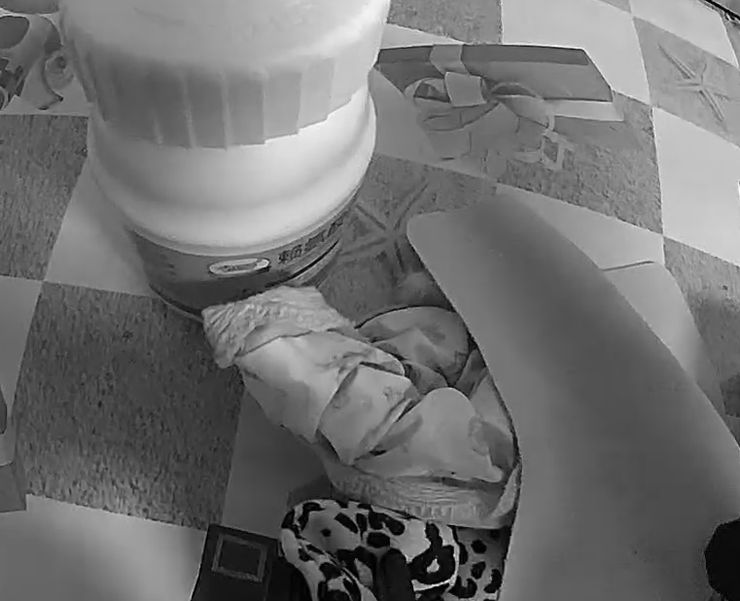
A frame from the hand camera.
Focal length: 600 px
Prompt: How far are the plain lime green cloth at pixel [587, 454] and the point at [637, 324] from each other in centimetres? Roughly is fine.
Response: 4

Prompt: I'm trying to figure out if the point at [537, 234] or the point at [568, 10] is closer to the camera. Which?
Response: point at [537, 234]

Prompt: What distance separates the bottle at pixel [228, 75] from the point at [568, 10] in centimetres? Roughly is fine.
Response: 22

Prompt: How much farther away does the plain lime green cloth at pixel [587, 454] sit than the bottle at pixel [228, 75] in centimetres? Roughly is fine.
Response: 5

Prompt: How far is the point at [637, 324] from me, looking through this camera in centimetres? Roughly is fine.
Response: 14

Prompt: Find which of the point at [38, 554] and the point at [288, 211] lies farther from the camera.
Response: point at [38, 554]

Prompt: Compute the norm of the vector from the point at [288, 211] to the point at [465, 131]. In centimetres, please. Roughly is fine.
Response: 11

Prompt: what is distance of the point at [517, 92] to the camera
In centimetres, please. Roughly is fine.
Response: 21

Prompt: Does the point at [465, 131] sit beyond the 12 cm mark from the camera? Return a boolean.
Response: True

